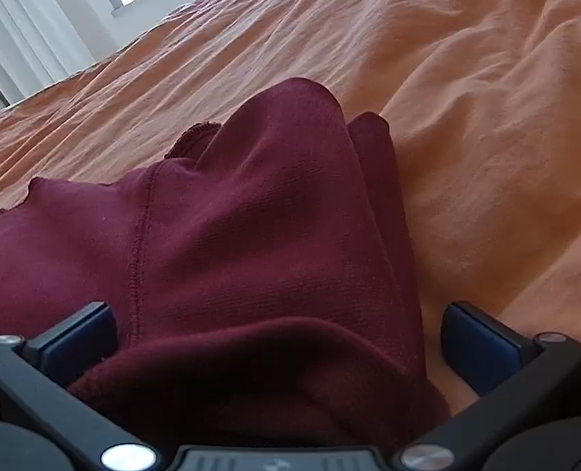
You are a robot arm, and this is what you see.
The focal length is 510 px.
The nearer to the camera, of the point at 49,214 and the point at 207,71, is the point at 49,214.
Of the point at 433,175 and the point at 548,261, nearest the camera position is the point at 548,261.
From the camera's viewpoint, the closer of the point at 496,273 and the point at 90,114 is the point at 496,273.
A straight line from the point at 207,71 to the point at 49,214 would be 30.4 cm long.
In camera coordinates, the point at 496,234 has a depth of 15.3 cm.
